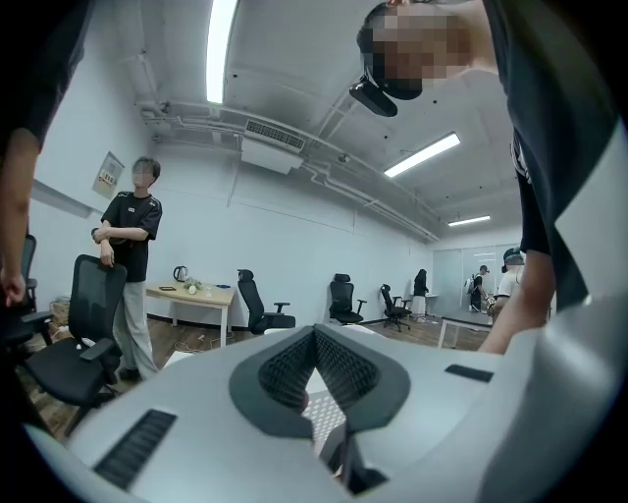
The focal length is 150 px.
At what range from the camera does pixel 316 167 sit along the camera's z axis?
7.944 feet

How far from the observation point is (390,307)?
10.733 feet

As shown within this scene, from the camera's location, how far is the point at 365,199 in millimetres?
3107

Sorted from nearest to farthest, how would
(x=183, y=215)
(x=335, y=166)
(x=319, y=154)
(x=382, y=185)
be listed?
(x=183, y=215), (x=319, y=154), (x=335, y=166), (x=382, y=185)

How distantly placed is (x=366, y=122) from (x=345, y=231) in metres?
2.26

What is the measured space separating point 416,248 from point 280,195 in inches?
197.48

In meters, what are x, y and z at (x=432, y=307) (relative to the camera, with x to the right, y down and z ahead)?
(4.376, 2.029, 4.419)

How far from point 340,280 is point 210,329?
8.582ft

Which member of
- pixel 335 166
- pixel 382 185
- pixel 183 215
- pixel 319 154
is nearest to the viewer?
pixel 183 215

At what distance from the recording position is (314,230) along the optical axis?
3.04 m

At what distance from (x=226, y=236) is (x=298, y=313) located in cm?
196.0

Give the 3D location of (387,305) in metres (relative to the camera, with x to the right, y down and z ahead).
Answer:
(1.826, 1.316, 3.339)

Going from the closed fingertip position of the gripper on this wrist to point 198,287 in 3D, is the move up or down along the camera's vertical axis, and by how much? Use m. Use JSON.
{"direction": "down", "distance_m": 0.372}

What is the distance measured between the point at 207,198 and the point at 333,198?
101.29 inches

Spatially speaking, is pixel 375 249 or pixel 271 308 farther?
pixel 375 249

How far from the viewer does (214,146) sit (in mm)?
2070

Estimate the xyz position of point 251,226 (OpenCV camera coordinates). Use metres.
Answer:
(-1.090, -0.452, 2.488)

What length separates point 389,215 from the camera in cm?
358.5

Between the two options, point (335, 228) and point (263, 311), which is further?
point (335, 228)

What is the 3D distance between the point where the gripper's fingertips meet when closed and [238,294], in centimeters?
259.8

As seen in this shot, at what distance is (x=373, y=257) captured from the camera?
371.4 centimetres

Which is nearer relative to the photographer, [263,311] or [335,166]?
[263,311]

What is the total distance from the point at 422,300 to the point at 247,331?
186.95 inches

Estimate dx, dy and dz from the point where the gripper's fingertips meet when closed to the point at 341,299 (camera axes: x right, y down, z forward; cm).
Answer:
(57.3, 90.8, 279.9)

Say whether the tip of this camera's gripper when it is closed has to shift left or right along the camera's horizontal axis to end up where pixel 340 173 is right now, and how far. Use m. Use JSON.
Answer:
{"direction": "right", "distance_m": 0.594}

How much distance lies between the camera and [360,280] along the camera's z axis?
136.78 inches

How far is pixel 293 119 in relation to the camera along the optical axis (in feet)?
6.45
